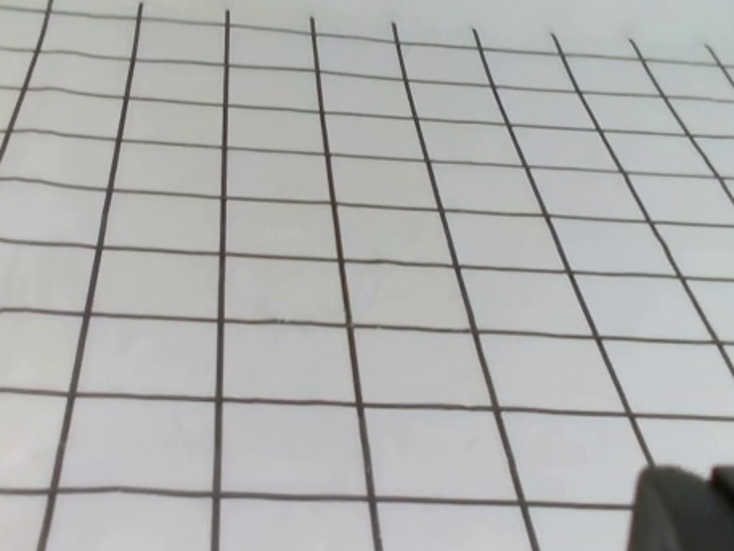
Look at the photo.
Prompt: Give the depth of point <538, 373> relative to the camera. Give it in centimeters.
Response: 40.1

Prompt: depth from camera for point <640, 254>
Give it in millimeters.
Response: 478

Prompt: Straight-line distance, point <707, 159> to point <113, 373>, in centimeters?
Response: 36.3

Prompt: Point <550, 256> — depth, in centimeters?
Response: 46.5

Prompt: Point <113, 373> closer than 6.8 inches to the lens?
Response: no

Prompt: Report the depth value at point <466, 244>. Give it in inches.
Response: 18.1

